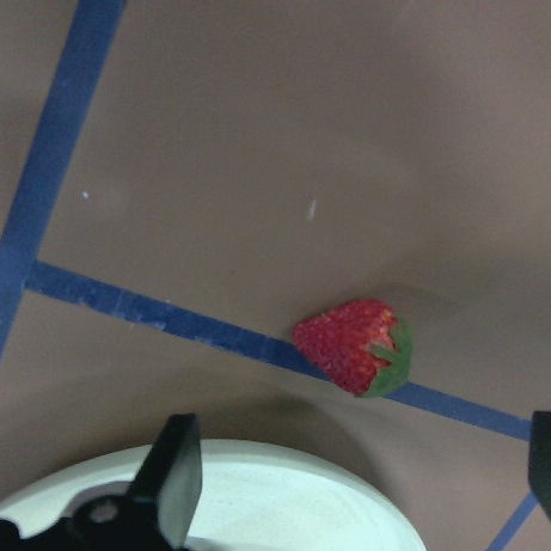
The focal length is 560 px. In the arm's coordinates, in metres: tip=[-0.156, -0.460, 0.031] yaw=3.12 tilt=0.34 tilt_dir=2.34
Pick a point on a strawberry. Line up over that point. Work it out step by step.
Strawberry: at (354, 347)
Where the gripper would land: (352, 393)
Error right in the picture ≈ 0.001 m
Error up in the picture ≈ 0.014 m
Picture right, in the arm's axes = (cos(yaw), sin(yaw)) = (cos(3.12), sin(3.12)) = (-1.000, 0.022)
Picture up, in the arm's axes = (-sin(yaw), cos(yaw)) = (-0.022, -1.000)
Move = error right · picture right + error up · picture up = 0.001 · (-1.000, 0.022) + 0.014 · (-0.022, -1.000) = (-0.001, -0.014) m
New position = tip + move = (-0.156, -0.460) + (-0.001, -0.014) = (-0.157, -0.474) m
Length of the move = √((-0.001)² + (-0.014)²) = 0.014 m
Lined up to begin with (within 0.02 m)? 0.014 < 0.02, so yes
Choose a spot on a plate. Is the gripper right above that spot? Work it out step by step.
Plate: at (280, 508)
Where the gripper would land: (352, 393)
Error right in the picture ≈ -0.024 m
Error up in the picture ≈ -0.063 m
Picture right, in the arm's axes = (cos(yaw), sin(yaw)) = (cos(3.12), sin(3.12)) = (-1.000, 0.022)
Picture up, in the arm's axes = (-sin(yaw), cos(yaw)) = (-0.022, -1.000)
Move = error right · picture right + error up · picture up = -0.024 · (-1.000, 0.022) + (-0.063) · (-0.022, -1.000) = (0.025, 0.062) m
New position = tip + move = (-0.156, -0.460) + (0.025, 0.062) = (-0.131, -0.398) m
Length of the move = √(0.025² + 0.062²) = 0.067 m
Lined up (within 0.02 m)? 0.067 ≥ 0.02, so no
